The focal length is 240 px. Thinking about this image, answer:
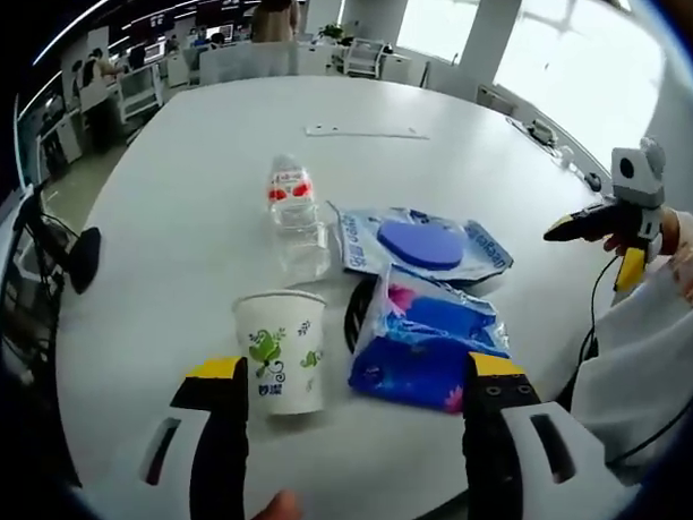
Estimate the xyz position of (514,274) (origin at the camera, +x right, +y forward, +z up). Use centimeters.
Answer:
(24.4, 28.6, -2.3)

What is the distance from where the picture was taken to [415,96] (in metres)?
0.755

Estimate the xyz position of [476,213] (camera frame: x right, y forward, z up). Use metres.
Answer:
(0.215, 0.351, 0.076)

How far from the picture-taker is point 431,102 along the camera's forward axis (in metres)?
0.752

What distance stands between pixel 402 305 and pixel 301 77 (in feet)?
3.099

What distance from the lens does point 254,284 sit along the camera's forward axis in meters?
0.225

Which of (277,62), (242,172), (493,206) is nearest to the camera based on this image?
(242,172)

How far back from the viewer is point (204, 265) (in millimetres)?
226

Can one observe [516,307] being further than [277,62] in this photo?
No

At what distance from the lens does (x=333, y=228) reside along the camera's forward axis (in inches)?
11.06

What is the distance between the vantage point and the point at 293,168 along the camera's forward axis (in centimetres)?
25.5

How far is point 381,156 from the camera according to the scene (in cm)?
39.9

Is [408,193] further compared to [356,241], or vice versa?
[408,193]

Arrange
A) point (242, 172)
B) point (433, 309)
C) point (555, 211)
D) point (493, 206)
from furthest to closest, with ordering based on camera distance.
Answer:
1. point (555, 211)
2. point (493, 206)
3. point (242, 172)
4. point (433, 309)

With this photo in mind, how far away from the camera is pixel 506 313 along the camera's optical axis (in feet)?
0.807

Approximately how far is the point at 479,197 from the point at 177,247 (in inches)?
18.94

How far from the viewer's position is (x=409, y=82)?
8.713 feet

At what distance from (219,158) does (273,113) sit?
21.5 centimetres

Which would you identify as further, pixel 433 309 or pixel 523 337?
pixel 523 337

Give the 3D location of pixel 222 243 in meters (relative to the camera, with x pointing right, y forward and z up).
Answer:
(-0.141, 0.246, 0.018)

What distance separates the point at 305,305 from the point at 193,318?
0.127m

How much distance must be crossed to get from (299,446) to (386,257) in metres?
0.188

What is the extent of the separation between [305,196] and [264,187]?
0.115 metres
